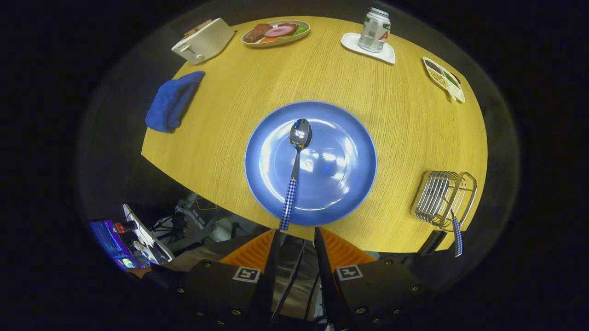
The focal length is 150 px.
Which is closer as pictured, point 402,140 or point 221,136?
point 402,140

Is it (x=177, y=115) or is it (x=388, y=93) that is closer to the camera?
(x=388, y=93)

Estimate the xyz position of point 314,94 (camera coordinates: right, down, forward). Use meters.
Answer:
(0.032, -0.163, 0.242)

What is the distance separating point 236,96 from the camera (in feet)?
0.866

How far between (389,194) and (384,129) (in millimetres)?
133

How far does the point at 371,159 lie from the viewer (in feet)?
0.678

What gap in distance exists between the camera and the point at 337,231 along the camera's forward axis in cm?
23.9

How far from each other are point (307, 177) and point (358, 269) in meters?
0.185

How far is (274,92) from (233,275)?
31.0cm

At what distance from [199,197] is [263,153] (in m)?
0.726

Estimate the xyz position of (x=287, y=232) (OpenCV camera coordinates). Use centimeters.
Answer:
(-1.8, 12.7, 25.1)

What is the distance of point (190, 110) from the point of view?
11.26 inches

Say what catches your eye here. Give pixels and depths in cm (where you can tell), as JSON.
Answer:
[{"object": "small divided dish", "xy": [444, 79]}, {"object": "wire cutlery holder", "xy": [444, 198]}, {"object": "blue plate", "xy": [340, 184], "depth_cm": 23.0}, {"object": "white toaster", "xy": [202, 40]}, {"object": "blue cloth", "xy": [172, 101]}, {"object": "round wooden table", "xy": [221, 151], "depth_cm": 26.9}]

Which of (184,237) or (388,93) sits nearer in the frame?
(388,93)

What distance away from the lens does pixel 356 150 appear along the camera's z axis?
22.5 centimetres

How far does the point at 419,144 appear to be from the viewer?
21.5cm

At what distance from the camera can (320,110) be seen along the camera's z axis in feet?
0.738

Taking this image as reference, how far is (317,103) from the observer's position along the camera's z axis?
0.706 ft
